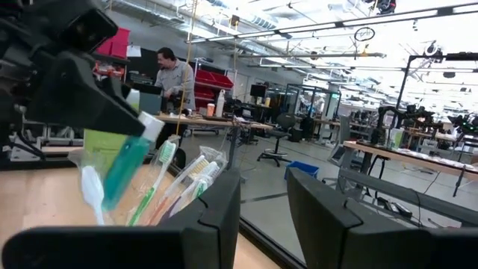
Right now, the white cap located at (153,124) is 5.8 inches from the gripper tips.
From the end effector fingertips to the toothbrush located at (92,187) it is 5.5 inches.
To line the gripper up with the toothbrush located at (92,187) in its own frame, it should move 4.7 inches left and 1.7 inches down.
